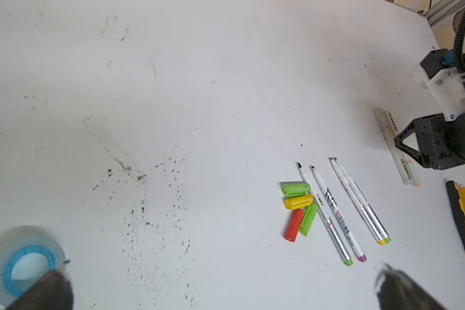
If the left and right halves of the photo were swapped, would the tape roll end up in the left half?
A: no
B: yes
A
In the unaltered camera image, is the tape roll to the right or left of the gripper?
A: left
B: right
A
